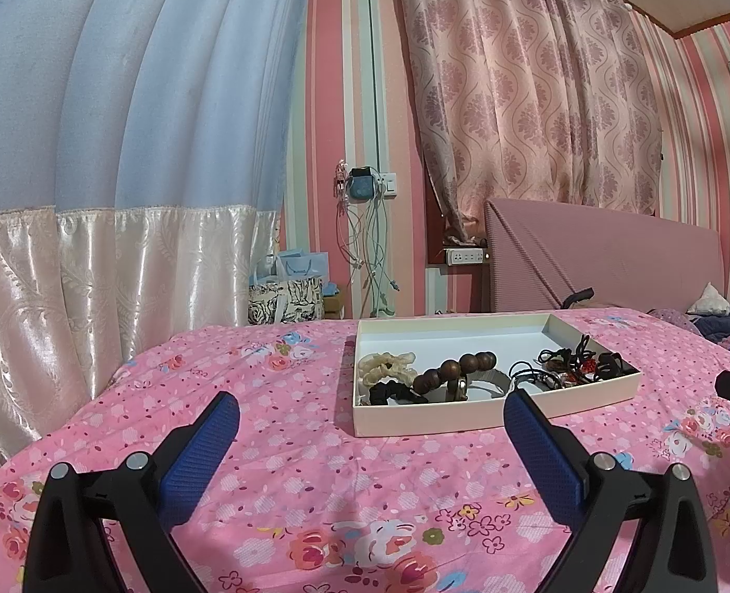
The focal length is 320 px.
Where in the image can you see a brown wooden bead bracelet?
[455,370]

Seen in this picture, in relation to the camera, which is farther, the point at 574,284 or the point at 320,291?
the point at 574,284

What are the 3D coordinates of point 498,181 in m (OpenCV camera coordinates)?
(0.522, -0.453, 1.133)

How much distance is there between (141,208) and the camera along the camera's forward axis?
1.365 feet

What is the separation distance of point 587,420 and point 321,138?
46.84 inches

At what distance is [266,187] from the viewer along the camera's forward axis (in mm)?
1090

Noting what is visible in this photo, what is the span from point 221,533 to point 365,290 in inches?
43.50

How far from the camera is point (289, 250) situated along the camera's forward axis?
1.204 metres

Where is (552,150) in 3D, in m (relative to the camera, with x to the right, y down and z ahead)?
(0.795, -0.627, 1.100)

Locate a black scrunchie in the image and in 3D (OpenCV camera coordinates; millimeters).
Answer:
(390,391), at (26, 97, 321)

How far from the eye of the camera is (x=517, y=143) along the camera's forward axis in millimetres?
1096

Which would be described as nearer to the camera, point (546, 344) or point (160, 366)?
point (160, 366)

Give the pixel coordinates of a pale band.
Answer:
(489, 380)

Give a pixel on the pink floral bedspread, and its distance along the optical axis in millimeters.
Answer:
[317, 493], 200 millimeters

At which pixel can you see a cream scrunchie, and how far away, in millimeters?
[385,366], 343 millimeters

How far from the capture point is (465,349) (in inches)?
17.51

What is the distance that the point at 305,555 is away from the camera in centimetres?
14.4

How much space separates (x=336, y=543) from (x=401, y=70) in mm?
1386

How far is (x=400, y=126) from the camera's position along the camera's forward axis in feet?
3.616

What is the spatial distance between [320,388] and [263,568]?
23.0cm

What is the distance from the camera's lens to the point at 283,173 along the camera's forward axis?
3.733ft
